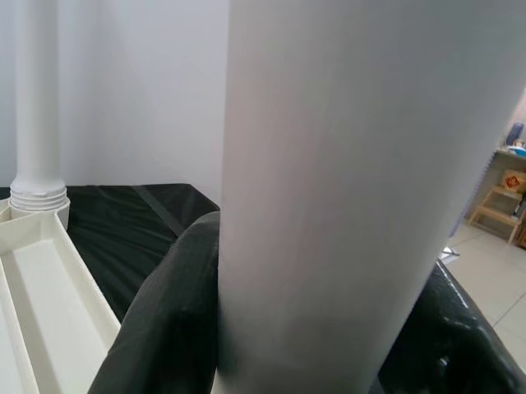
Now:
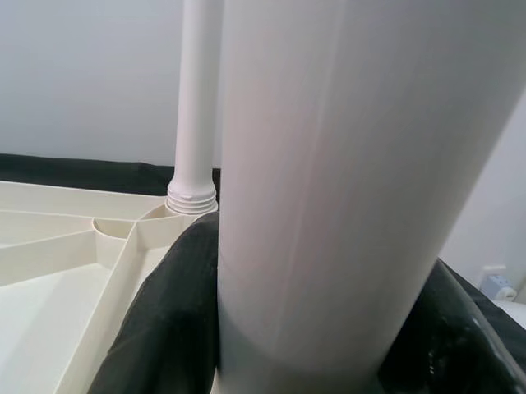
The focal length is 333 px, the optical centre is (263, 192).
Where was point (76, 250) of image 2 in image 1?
out of view
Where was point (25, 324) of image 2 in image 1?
out of view
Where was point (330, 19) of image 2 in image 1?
out of view
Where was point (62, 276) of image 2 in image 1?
out of view
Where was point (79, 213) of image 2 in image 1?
out of view
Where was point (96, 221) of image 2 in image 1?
out of view
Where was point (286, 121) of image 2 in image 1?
out of view
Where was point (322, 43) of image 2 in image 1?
out of view
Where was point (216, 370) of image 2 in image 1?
on the gripper
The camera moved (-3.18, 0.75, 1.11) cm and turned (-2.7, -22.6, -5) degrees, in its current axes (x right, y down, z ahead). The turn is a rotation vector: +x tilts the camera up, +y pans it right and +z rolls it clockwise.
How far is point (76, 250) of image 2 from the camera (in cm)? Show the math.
Match in image 1: out of view, so can't triangulate
Estimated depth ≈ 28.7 cm
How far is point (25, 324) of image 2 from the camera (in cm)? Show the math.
Match in image 1: out of view, so can't triangulate
Estimated depth ≈ 22.3 cm
